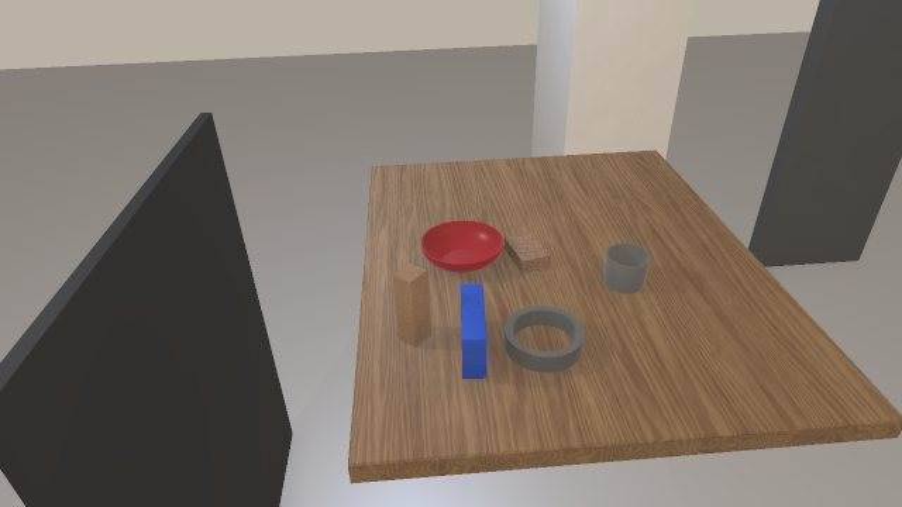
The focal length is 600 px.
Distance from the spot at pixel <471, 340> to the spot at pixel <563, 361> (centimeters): 11.4
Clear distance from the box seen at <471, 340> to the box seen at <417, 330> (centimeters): 3.7
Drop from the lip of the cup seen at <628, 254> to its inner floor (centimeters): 4.1
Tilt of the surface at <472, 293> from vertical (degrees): 90
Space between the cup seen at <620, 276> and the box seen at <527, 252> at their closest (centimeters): 7.6
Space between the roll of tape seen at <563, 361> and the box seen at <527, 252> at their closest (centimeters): 10.6
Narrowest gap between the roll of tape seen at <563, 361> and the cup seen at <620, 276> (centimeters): 10.4
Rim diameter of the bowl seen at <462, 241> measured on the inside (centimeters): 11.8
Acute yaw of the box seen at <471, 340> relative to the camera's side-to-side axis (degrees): 90
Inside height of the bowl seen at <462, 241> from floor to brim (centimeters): 3.3
